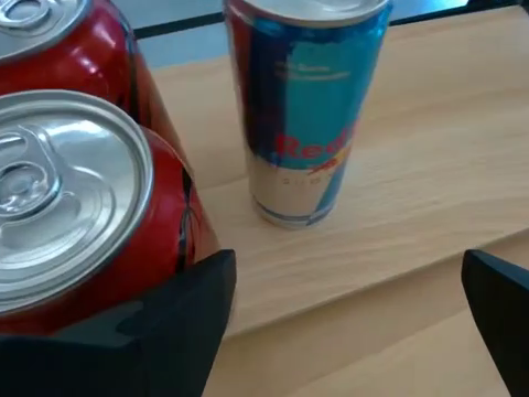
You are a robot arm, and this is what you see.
how much left or right till im lined up with the red can located at [51, 210]
Left: 6.5 centimetres
Self-check: in my camera frame, up or down to aim at the red can located at [51, 210]?
Up
does the gripper need to shift right to line up with the blue can located at [308, 110]
No
how far in front of the tool tip is the blue can located at [308, 110], along the approach
3.1 centimetres
Vertical misalignment, gripper frame, to the blue can located at [308, 110]: how much and which way?
Up: 4.3 centimetres
What depth would a depth sensor at the camera report for the red can located at [51, 210]?
7.4 centimetres
